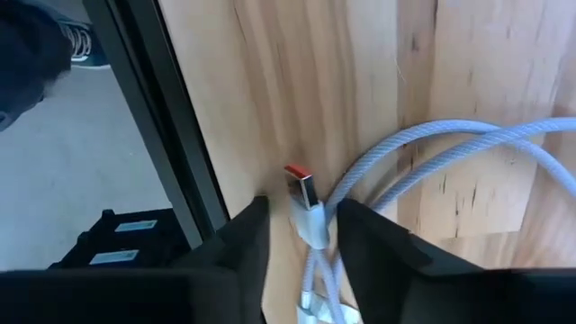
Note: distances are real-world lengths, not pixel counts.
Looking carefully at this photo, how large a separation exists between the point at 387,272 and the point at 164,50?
0.086 meters

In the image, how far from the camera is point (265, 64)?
0.086 m

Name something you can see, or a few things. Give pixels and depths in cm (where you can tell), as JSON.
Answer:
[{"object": "white USB plug", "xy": [303, 193], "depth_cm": 9.4}, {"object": "pale looped cable", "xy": [448, 157]}]

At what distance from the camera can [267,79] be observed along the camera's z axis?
0.290 feet

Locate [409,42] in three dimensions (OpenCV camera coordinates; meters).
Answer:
(0.035, -0.034, 0.083)

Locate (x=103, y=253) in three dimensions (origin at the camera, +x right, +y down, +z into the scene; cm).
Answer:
(-18.5, 9.3, 29.4)

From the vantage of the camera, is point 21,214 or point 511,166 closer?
point 511,166

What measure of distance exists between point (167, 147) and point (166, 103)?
0.053 feet

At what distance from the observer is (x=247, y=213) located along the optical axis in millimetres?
86

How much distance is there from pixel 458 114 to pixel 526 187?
0.041 metres

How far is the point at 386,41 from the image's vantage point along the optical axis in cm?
8.3

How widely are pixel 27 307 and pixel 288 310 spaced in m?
0.126

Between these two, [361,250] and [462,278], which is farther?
[361,250]

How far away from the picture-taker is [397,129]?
91 millimetres

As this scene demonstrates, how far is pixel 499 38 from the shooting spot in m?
0.081

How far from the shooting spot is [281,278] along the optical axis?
13.0 cm

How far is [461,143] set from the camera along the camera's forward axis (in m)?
0.090
